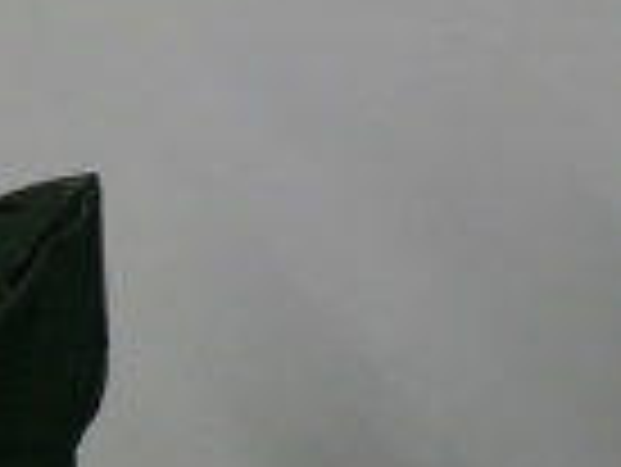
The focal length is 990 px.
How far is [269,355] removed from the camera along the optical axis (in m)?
0.178

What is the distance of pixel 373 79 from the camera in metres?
0.215

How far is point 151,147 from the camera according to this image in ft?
0.690

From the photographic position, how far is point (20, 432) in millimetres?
80

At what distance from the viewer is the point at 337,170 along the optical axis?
20.1cm

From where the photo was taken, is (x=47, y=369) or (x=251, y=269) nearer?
(x=47, y=369)

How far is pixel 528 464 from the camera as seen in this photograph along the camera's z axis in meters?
0.161

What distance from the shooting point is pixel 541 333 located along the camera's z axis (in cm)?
17.5

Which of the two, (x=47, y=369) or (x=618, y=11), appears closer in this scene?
(x=47, y=369)

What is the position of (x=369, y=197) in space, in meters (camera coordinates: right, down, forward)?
(0.012, -0.007, 0.196)

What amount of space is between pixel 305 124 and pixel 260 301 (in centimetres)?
4.4

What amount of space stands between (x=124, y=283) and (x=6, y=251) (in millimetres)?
108

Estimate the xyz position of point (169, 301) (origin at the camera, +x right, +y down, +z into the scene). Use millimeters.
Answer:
(-26, 12, 187)

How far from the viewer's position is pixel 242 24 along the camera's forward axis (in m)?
0.229

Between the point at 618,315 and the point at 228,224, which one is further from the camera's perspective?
the point at 228,224

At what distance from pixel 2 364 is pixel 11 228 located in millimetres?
16

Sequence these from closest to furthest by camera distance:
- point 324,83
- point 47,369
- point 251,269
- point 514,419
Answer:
point 47,369
point 514,419
point 251,269
point 324,83

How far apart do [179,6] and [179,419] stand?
4.22 inches

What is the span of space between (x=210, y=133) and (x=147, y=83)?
0.022 metres

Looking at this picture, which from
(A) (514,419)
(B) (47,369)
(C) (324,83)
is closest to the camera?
(B) (47,369)

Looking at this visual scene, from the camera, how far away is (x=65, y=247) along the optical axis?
0.089 m

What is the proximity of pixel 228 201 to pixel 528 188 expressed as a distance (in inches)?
2.34

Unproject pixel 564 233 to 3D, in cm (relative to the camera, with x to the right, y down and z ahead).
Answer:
(4.8, 0.0, 18.6)
